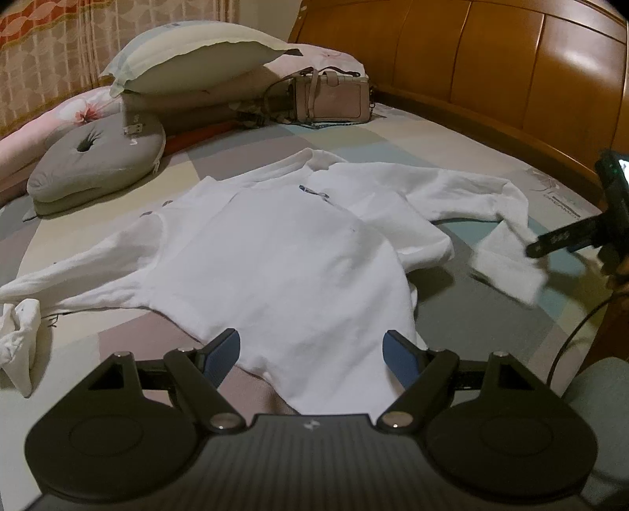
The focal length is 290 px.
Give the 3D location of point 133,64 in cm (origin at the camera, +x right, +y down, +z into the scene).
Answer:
(-35.1, -39.2, 39.2)

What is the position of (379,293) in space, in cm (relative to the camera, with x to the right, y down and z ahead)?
(4.3, 1.8, 18.7)

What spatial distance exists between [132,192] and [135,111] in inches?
10.84

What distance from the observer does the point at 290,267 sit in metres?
0.207

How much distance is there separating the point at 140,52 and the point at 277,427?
26.72 inches

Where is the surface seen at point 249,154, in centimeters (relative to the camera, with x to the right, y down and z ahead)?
(-12.1, -21.2, 52.4)

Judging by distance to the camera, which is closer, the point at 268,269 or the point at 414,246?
the point at 268,269

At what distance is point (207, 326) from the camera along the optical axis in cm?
22.3

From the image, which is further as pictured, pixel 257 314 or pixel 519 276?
pixel 519 276

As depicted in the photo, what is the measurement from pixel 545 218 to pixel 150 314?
1.888ft

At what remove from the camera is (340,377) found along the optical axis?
16.9cm

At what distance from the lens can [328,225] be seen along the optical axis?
0.214 meters

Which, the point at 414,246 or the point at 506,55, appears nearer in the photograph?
the point at 414,246

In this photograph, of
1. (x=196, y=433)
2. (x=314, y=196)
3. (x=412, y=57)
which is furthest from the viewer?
(x=412, y=57)

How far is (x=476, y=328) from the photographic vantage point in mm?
235

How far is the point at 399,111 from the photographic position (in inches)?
33.51

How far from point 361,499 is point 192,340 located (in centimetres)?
22.1

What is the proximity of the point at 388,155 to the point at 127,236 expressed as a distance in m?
0.473

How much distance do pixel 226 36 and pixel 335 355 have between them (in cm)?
65.5

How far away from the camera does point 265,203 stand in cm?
24.8

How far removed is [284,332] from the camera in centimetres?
18.6

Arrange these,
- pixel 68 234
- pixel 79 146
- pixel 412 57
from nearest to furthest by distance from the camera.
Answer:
pixel 68 234 → pixel 79 146 → pixel 412 57

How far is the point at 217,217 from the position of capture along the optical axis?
273mm
